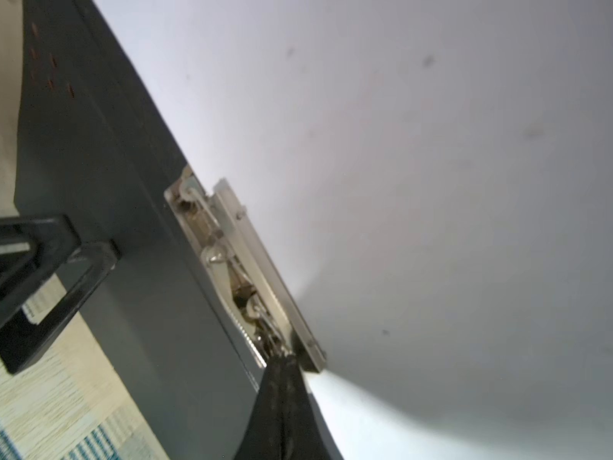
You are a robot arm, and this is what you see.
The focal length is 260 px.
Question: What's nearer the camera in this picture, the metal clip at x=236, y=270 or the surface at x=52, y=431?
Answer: the metal clip at x=236, y=270

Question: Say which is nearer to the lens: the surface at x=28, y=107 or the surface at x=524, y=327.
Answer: the surface at x=524, y=327

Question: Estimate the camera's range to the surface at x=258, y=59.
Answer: 5.5 centimetres

